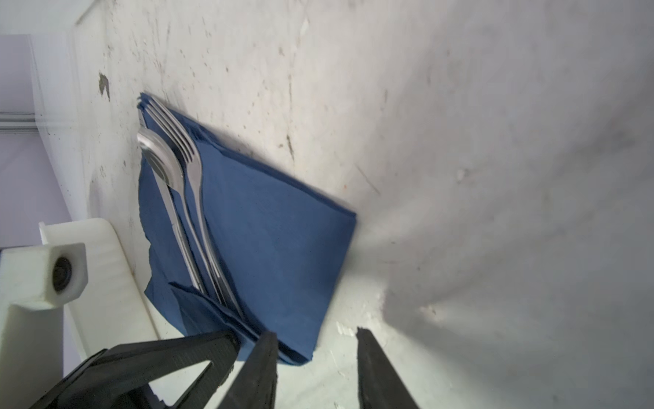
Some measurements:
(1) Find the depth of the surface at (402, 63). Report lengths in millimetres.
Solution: 78
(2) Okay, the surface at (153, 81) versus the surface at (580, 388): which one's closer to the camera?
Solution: surface at (580, 388)
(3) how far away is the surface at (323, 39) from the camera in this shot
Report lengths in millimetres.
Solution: 91
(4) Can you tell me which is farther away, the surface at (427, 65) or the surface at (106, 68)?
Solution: surface at (106, 68)
